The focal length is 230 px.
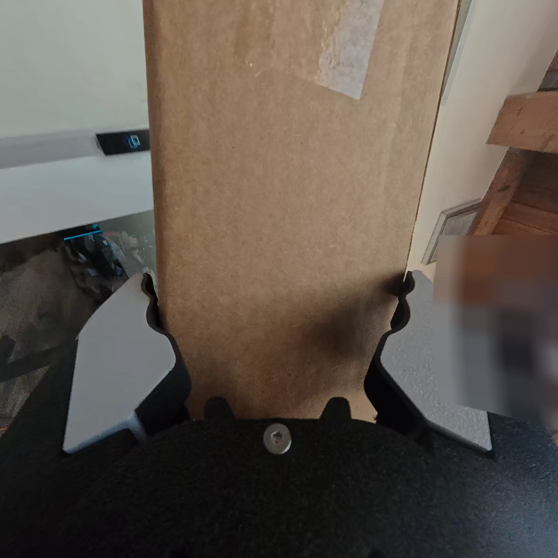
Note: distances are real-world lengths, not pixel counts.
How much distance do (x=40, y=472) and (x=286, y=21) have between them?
13.1 cm

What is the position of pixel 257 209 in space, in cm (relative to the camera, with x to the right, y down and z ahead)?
(-0.8, -2.5, 8.4)

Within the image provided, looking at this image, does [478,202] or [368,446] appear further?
[478,202]

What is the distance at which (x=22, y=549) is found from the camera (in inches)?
1.55

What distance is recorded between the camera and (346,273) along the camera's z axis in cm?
10.3

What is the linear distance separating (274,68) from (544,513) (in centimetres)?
12.4

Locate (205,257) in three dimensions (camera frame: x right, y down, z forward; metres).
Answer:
(-0.026, -0.008, 0.084)

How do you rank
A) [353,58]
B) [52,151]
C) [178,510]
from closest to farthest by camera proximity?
1. [178,510]
2. [353,58]
3. [52,151]

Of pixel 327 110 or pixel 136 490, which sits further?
pixel 327 110

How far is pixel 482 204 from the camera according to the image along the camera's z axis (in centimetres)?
168.1

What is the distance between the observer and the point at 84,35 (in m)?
0.542

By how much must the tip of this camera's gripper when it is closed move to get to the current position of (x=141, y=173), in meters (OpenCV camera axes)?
(-0.409, -0.302, 0.551)

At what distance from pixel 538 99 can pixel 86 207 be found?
6.504 ft

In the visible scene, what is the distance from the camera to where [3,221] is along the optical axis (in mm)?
616

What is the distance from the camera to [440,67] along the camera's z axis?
90 mm

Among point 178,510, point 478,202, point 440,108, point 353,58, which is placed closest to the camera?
point 178,510

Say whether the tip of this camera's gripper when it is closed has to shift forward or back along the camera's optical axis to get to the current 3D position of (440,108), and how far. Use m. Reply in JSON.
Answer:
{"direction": "forward", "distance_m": 0.929}

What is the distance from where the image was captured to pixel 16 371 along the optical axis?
1309 millimetres

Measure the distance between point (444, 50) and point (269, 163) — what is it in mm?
82

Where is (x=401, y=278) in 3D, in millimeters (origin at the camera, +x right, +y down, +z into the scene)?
(60, 0, 114)

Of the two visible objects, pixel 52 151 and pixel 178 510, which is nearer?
pixel 178 510

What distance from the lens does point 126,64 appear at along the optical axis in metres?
0.593

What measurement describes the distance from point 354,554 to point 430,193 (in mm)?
1702

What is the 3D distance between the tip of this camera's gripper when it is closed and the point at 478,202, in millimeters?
2073

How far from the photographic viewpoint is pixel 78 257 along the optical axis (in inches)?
100.59

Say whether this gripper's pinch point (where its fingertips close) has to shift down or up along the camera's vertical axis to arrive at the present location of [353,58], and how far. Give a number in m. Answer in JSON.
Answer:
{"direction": "up", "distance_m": 0.066}

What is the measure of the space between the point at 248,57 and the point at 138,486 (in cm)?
11.0
